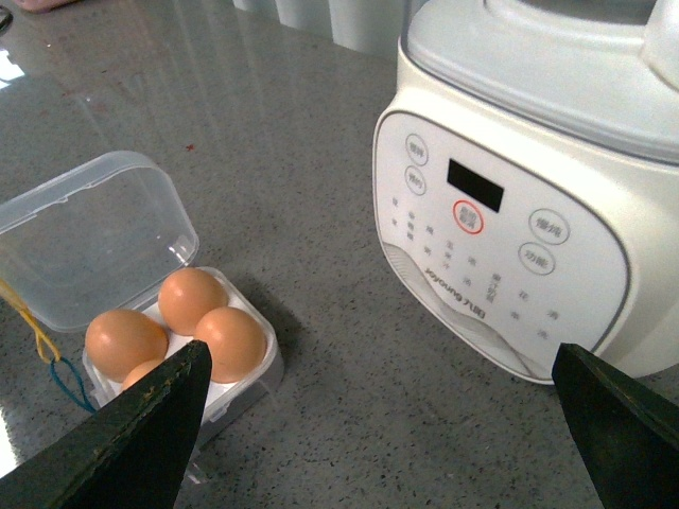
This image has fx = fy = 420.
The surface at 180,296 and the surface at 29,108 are 53.4 centimetres apart.
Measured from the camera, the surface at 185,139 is 49.1 centimetres away.
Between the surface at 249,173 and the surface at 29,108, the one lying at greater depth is the surface at 29,108.
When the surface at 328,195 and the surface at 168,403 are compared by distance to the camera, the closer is the surface at 168,403.
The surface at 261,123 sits 49.6 centimetres from the camera.
